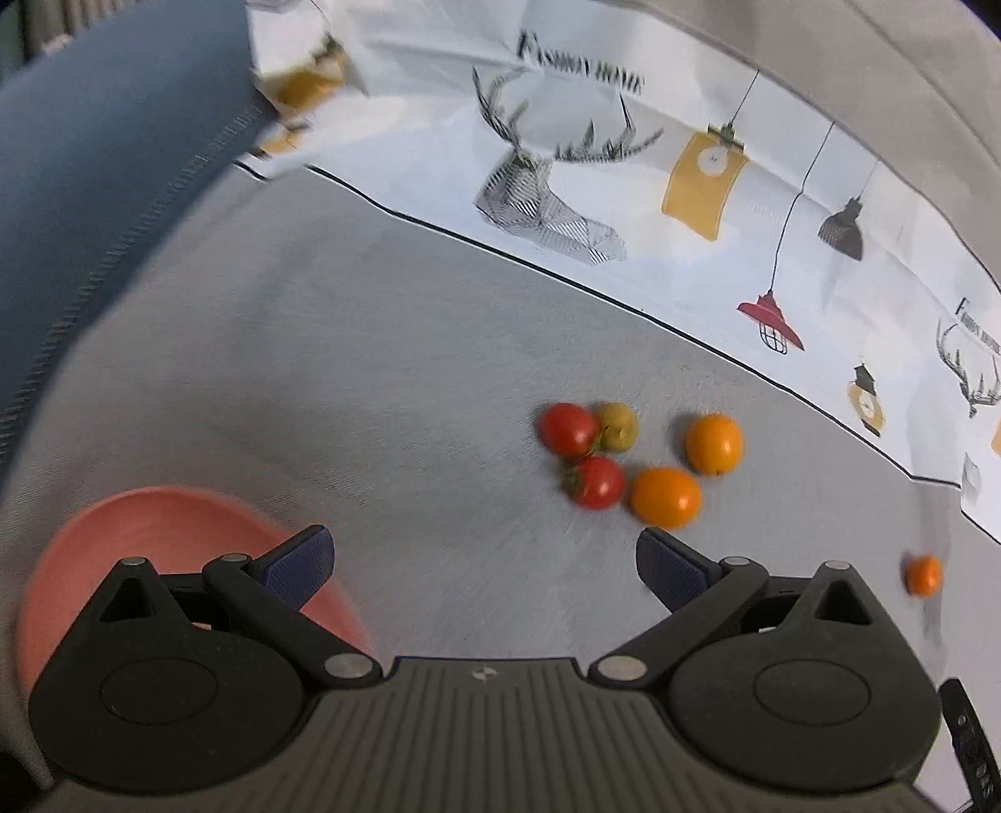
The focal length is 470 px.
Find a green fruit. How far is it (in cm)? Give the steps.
Position in the image: (620, 424)
Opposite edges: (613, 403), (622, 451)
Size in the image = √((622 - 613)² + (451 - 403)²) = 49 px
True size ≈ 2.9 cm
Depth = focal length · true size / size in the image = 470 · 2.9 / 49 = 27.8 cm
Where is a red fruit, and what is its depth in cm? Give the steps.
Position in the image: (568, 430)
Opposite edges: (541, 416), (594, 443)
Size in the image = √((594 - 541)² + (443 - 416)²) = 59 px
True size ≈ 3.4 cm
Depth = focal length · true size / size in the image = 470 · 3.4 / 59 = 27.1 cm
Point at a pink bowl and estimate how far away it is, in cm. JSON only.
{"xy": [175, 526], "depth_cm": 18.4}
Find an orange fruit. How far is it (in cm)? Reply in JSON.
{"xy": [665, 498], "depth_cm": 24.3}
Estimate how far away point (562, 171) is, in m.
0.356
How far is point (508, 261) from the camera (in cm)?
31.9
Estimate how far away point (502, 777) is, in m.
0.040
